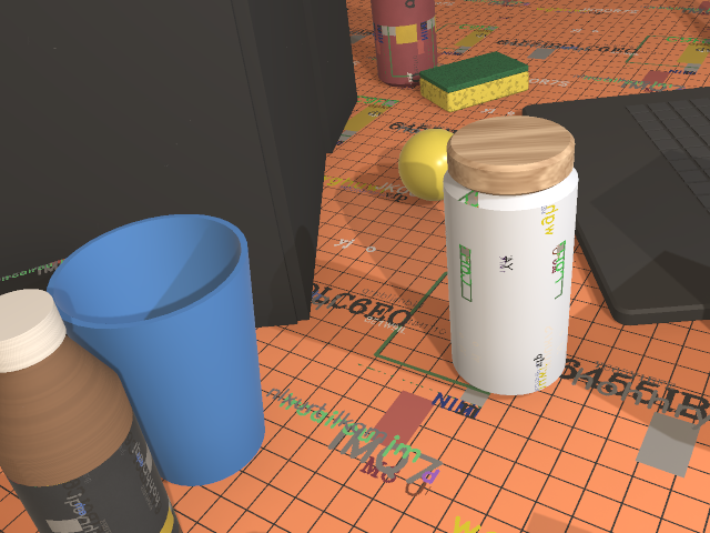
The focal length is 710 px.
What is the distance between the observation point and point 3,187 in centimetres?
40.5

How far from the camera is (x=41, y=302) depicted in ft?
0.814

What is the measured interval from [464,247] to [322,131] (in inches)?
13.37

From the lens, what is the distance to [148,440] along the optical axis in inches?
13.33

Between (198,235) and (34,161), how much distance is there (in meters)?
0.115

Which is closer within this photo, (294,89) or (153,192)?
(153,192)

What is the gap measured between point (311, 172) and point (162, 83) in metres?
0.184

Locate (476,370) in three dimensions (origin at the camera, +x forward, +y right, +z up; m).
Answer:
(0.378, 0.065, -0.055)

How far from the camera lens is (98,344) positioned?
0.294m

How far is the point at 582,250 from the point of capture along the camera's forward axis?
1.590 feet

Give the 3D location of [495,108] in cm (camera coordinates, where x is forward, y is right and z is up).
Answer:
(71.2, 14.1, 15.9)

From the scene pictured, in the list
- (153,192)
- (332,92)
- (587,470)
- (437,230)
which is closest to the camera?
(587,470)

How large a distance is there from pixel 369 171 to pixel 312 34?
0.126 metres

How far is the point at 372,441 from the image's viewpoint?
1.215 ft

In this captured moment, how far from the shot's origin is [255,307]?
45.2 cm

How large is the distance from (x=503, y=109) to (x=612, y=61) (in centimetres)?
16.9

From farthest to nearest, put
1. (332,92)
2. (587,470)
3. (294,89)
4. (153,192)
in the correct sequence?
(332,92) → (294,89) → (153,192) → (587,470)

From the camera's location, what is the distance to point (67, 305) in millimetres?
324

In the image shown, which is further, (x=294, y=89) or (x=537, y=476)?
(x=294, y=89)

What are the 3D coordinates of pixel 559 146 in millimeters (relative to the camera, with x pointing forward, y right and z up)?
(317, 92, 54)

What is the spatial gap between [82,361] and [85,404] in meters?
0.016

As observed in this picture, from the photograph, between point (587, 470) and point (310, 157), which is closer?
point (587, 470)

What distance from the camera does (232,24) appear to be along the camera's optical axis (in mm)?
352
